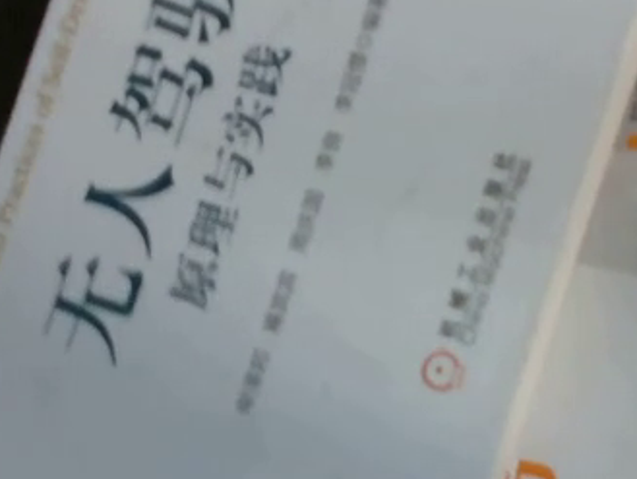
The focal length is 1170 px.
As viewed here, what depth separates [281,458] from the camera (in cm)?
19.5

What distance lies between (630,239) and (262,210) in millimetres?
64

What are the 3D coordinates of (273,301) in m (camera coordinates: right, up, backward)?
(-0.008, -0.011, -0.202)

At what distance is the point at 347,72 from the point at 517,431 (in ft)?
0.225

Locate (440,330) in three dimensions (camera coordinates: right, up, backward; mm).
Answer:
(20, -15, -192)

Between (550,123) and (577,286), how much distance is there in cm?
2.9

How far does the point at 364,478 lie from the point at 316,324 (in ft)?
0.089

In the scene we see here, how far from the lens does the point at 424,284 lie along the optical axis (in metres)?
0.195

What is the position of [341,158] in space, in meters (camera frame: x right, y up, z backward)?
(0.004, 0.014, -0.204)

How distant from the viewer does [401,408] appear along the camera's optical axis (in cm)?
19.1

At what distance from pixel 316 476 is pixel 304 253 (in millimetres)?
38

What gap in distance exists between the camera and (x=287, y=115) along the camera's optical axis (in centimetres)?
20.9

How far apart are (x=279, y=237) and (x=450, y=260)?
30mm

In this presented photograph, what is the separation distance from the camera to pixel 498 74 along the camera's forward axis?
0.199 meters

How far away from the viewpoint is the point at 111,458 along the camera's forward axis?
8.08 inches

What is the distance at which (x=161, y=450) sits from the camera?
202 mm

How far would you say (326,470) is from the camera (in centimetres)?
19.3

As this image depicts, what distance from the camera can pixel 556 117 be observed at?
195 millimetres
